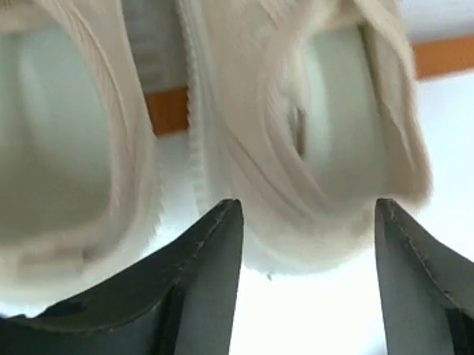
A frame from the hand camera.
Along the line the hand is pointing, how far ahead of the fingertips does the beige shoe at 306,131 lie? 3.5 cm
